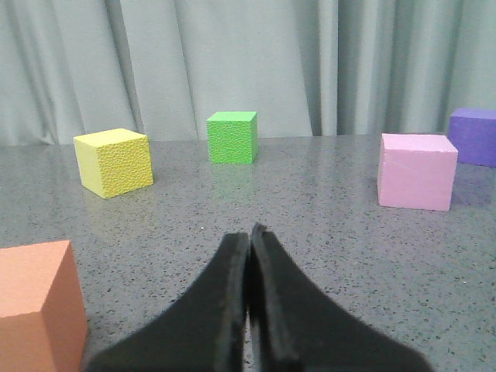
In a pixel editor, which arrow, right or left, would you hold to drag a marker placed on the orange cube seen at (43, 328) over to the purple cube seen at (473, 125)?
right
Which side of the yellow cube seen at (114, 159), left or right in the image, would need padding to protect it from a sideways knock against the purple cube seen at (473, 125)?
right
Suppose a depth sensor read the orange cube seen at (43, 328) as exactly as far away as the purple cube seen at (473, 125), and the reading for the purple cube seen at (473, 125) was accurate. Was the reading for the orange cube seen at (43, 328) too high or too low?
too high
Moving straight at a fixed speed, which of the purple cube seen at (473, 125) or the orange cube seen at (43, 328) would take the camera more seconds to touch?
the purple cube
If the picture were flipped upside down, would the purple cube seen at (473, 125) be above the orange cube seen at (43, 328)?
no
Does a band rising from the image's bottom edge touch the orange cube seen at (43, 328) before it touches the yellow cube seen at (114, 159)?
yes
